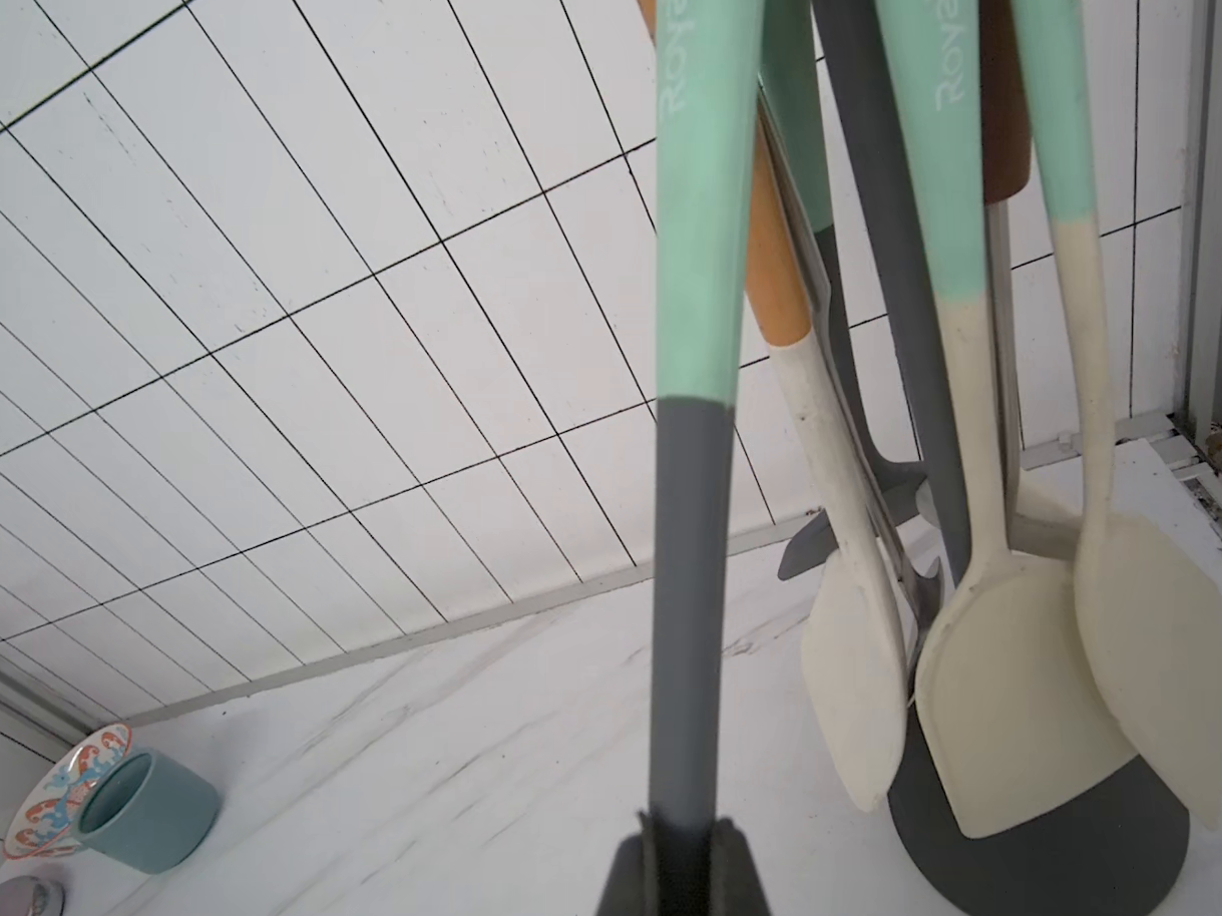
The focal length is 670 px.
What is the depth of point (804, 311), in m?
0.15
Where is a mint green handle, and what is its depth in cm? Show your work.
Position in the image: (716, 214)
Endpoints: (657, 141), (752, 147)
Span in pixels = sqrt((752 - 657)**2 + (147 - 141)**2) = 95 px
Real span ~ 1.0 cm
Depth = focal length * real span / span in pixels = 670 * 1.0 / 95 = 7.1 cm
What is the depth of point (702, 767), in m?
0.09
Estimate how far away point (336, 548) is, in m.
0.63
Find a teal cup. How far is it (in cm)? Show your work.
Position in the image: (147, 816)
Endpoints: (97, 785), (200, 841)
Span in pixels = sqrt((200 - 97)**2 + (841 - 785)**2) = 117 px
Real span ~ 9.9 cm
Depth = focal length * real span / span in pixels = 670 * 9.9 / 117 = 56.7 cm
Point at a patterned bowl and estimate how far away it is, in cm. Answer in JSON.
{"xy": [54, 803], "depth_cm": 63.1}
